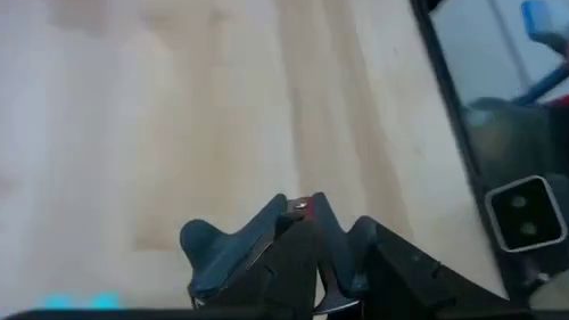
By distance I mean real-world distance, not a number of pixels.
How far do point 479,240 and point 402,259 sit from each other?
274 mm

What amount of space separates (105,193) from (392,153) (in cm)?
22.1

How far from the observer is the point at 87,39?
0.829 feet

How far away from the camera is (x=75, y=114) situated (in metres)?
0.23

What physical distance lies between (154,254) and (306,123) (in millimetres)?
149

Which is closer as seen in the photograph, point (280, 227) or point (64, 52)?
point (280, 227)

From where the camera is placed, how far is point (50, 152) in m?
0.21

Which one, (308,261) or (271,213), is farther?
(271,213)

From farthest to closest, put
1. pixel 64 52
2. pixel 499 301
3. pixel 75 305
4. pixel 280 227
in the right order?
pixel 64 52
pixel 75 305
pixel 280 227
pixel 499 301

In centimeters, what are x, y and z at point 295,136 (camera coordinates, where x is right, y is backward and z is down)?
(0.9, -28.2, -1.8)

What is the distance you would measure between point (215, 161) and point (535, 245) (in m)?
0.22

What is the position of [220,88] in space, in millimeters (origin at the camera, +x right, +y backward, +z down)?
(-47, -276, -53)

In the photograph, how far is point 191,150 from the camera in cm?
24.2

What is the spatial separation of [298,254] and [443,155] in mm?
298

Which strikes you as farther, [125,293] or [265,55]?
[265,55]

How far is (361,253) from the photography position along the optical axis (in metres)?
0.09

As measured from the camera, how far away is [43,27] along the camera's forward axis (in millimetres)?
244

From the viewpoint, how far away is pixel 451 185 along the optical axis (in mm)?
323

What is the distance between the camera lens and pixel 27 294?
0.17 metres

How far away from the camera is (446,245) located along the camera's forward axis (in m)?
0.29

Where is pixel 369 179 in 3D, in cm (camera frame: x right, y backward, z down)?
(6.8, -29.0, 1.5)

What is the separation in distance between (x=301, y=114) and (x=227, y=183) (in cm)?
9.1

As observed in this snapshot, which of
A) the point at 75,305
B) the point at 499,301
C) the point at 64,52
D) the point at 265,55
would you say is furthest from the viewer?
the point at 265,55
